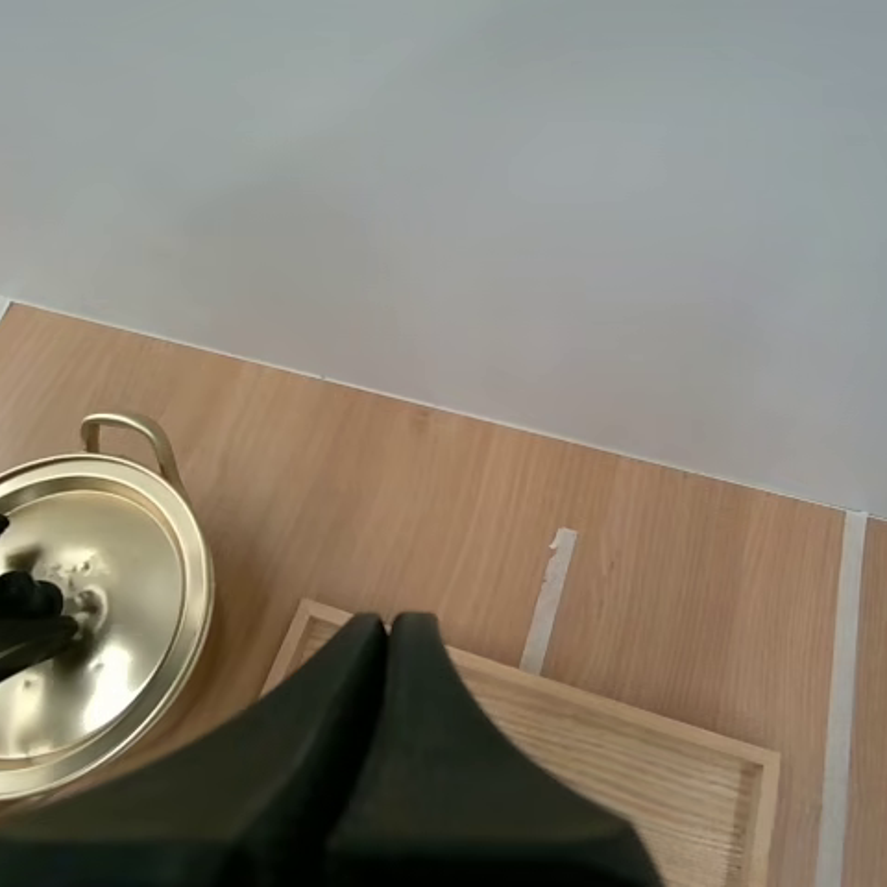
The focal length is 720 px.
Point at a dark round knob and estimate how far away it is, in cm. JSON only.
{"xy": [13, 595], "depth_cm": 32.8}
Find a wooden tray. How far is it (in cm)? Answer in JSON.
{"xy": [695, 789], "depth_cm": 35.7}
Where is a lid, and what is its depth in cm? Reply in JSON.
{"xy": [104, 527], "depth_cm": 37.5}
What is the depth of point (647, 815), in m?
0.353
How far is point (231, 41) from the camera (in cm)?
26.4
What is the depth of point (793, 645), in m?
0.395
